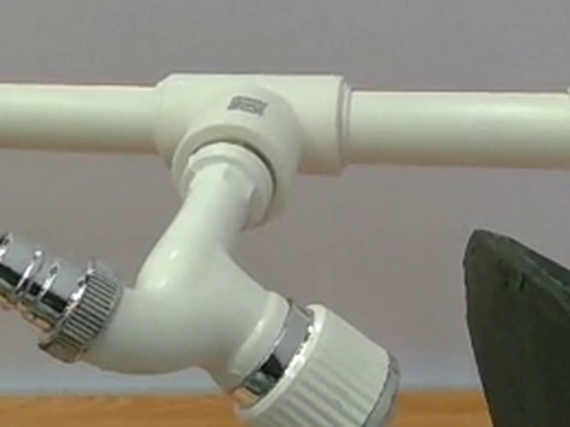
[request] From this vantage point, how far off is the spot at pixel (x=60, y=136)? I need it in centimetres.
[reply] 30.8 cm
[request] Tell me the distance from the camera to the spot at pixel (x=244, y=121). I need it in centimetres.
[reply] 28.3 cm
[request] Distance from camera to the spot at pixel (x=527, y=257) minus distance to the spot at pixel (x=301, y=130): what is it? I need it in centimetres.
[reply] -16.8 cm
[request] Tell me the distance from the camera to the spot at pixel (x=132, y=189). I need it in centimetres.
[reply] 81.3 cm
